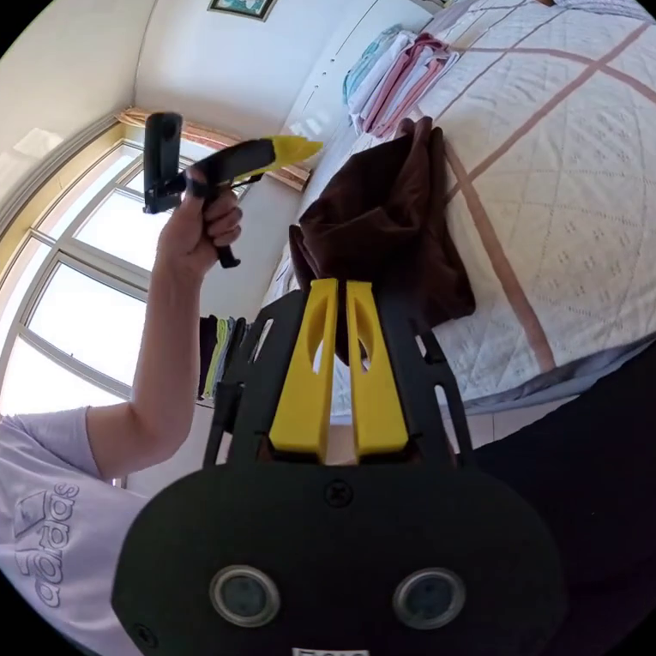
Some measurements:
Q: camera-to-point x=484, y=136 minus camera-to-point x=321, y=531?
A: 4.7 inches
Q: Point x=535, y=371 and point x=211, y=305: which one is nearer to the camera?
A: Point x=535, y=371
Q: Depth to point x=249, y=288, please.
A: 64.5 inches
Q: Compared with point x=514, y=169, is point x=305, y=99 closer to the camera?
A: No
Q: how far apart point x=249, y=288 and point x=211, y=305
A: 11.6 inches
